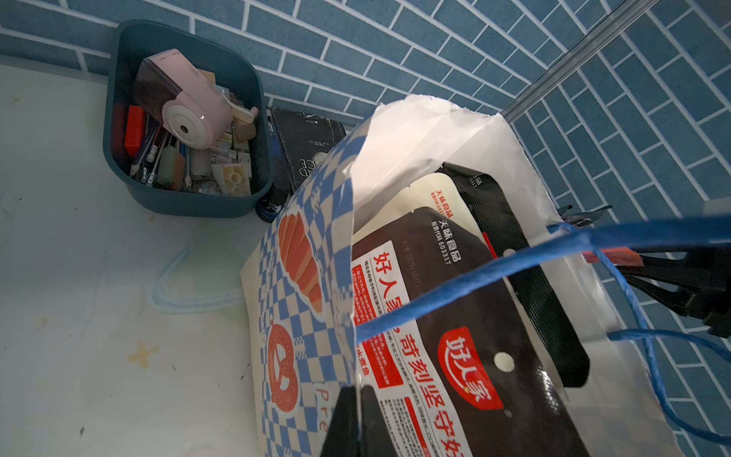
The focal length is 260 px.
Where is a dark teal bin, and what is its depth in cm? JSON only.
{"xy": [143, 39], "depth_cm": 32.5}
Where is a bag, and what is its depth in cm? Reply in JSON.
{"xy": [420, 132], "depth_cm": 17.1}
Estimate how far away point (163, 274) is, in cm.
29.0
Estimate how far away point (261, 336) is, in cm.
23.5
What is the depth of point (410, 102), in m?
0.147
